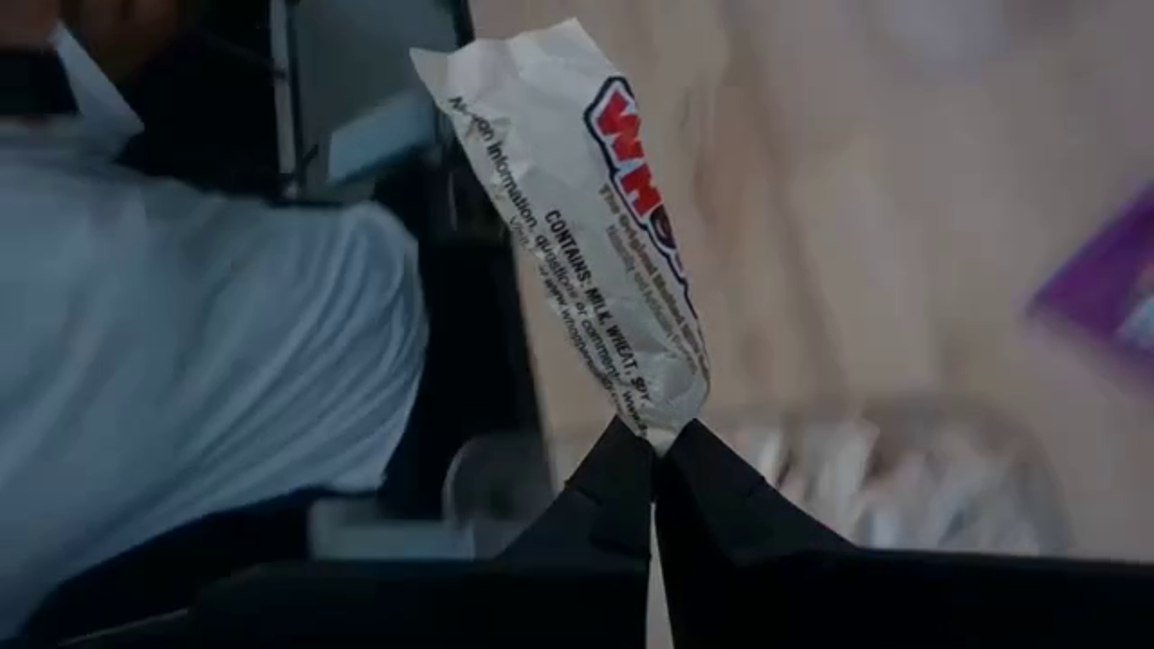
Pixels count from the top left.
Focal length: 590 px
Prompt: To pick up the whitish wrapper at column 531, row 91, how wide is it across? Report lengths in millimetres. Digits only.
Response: 21

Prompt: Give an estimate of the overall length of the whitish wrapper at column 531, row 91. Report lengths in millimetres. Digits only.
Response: 62

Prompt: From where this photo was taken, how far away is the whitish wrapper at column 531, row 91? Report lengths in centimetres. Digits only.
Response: 8.5

